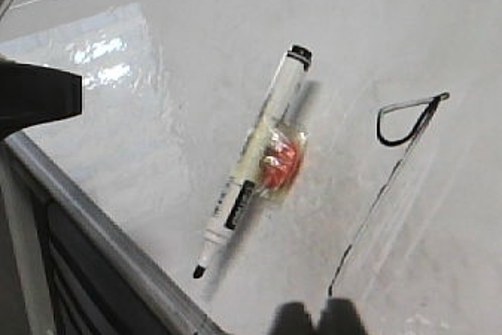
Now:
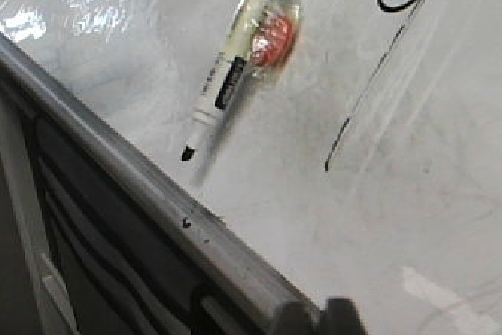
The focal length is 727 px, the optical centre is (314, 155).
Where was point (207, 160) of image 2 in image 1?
[218, 275]
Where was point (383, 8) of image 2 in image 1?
[382, 141]
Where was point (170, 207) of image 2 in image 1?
[181, 320]
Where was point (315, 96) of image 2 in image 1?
[319, 220]
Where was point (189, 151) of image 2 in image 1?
[201, 269]
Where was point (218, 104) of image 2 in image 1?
[228, 225]
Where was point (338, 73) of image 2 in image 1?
[341, 200]
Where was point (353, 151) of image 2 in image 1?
[355, 278]
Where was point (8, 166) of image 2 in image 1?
[17, 244]
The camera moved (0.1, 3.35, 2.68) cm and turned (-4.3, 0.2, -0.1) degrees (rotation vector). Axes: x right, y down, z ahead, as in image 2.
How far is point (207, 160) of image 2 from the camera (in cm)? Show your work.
In image 1: (218, 275)
Lens distortion: small
Corrected for the turn = (218, 275) rotated by (4.3, -0.2, 0.1) degrees = (216, 219)
Disparity in y = 219 - 160 = 59 px
Pixels from centre = 219 - 155 = 64 px
Depth = (focal length · move down - pixels from centre · move ahead) / disparity = (727 · 3.35 - 64 · 2.68) / 59 = (2435.45 - 171.52) / 59 = 2263.93 / 59 = 38.4 cm
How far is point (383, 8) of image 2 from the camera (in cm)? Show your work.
In image 1: (382, 141)
Lens distortion: small
Corrected for the turn = (382, 141) rotated by (4.3, -0.2, 0.1) degrees = (380, 86)
Disparity in y = 86 - 8 = 78 px
Pixels from centre = 86 - 155 = -69 px
Depth = (focal length · move down - pixels from centre · move ahead) / disparity = (727 · 3.35 - (-69) · 2.68) / 78 = (2435.45 - (-184.92)) / 78 = 2620.37 / 78 = 33.6 cm
